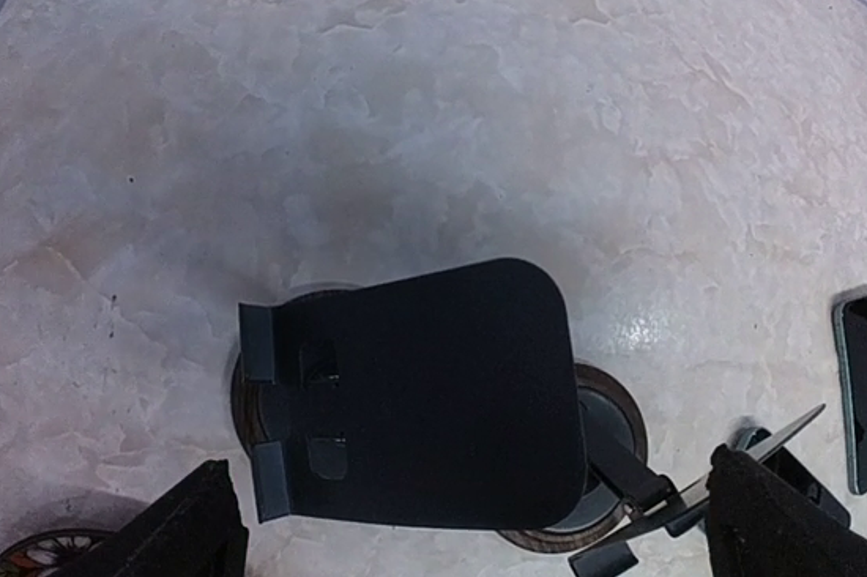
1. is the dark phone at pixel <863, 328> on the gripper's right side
Yes.
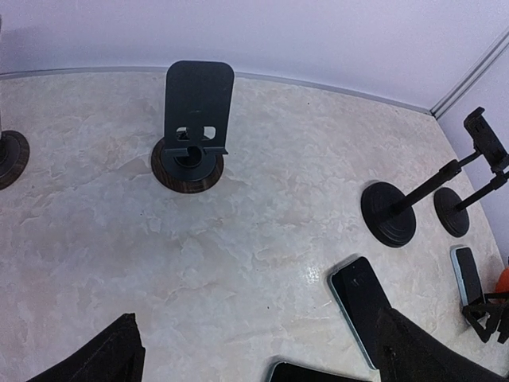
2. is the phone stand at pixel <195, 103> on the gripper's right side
No.
